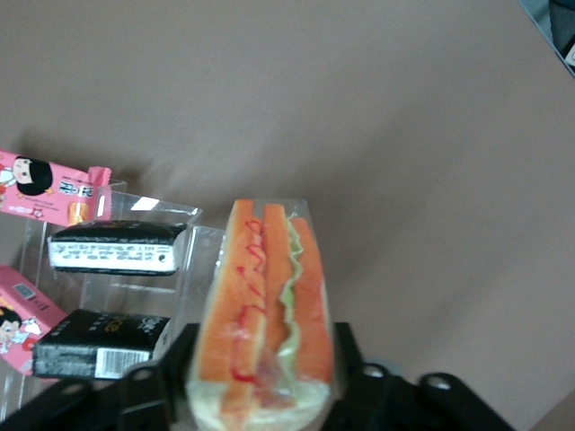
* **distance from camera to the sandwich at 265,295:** 5.6 in
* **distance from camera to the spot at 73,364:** 8.7 in
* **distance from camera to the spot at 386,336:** 15.6 in
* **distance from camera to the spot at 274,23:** 13.4 in
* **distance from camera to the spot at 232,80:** 13.5 in
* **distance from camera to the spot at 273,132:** 13.9 in
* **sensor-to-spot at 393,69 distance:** 14.0 in
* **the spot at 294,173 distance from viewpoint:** 14.2 in
